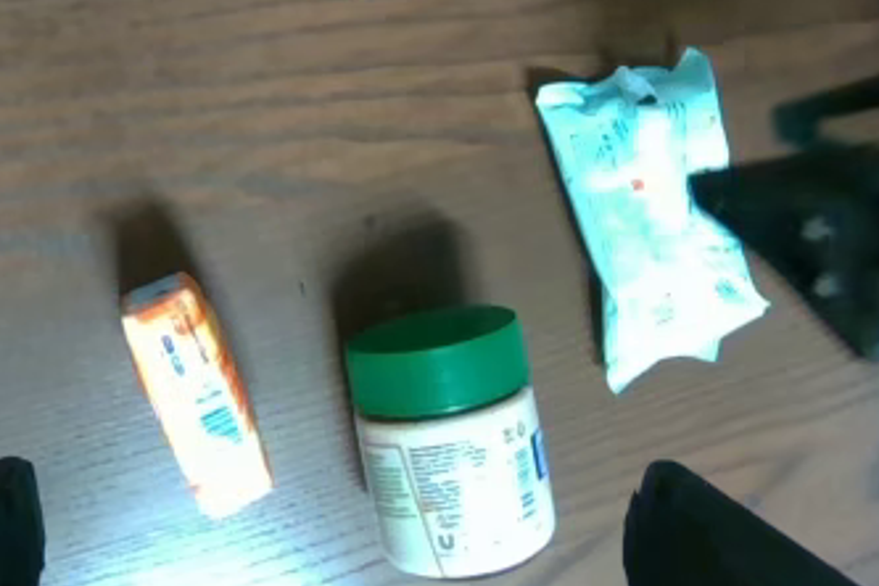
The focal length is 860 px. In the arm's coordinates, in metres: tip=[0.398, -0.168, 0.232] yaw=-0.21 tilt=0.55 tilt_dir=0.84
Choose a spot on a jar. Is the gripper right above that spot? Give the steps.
Jar: at (436, 365)
Going straight down, the gripper lands at: (156, 316)
Error right in the picture ≈ 0.092 m
Error up in the picture ≈ -0.017 m
Picture right, in the arm's axes = (cos(yaw), sin(yaw)) = (cos(-0.21), sin(-0.21)) = (0.978, -0.208)
Picture up, in the arm's axes = (-sin(yaw), cos(yaw)) = (0.208, 0.978)
Move = error right × picture right + error up × picture up = 0.092 × (0.978, -0.208) + (-0.017) × (0.208, 0.978) = (0.086, -0.036) m
Goal = tip + move = (0.398, -0.168) + (0.086, -0.036) = (0.484, -0.204) m
Distance to move = √(0.086² + (-0.036)²) = 0.093 m
Lined up (within 0.02 m)? 0.093 ≥ 0.02, so no
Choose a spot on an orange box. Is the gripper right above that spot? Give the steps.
Orange box: at (183, 360)
Going straight down, the gripper lands at: (156, 316)
Error right in the picture ≈ 0.008 m
Error up in the picture ≈ -0.015 m
Picture right, in the arm's axes = (cos(yaw), sin(yaw)) = (cos(-0.21), sin(-0.21)) = (0.978, -0.208)
Picture up, in the arm's axes = (-sin(yaw), cos(yaw)) = (0.208, 0.978)
Move = error right × picture right + error up × picture up = 0.008 × (0.978, -0.208) + (-0.015) × (0.208, 0.978) = (0.005, -0.016) m
Goal = tip + move = (0.398, -0.168) + (0.005, -0.016) = (0.403, -0.184) m
Distance to move = √(0.005² + (-0.016)²) = 0.017 m
Lined up (within 0.02 m)? 0.017 < 0.02, so yes
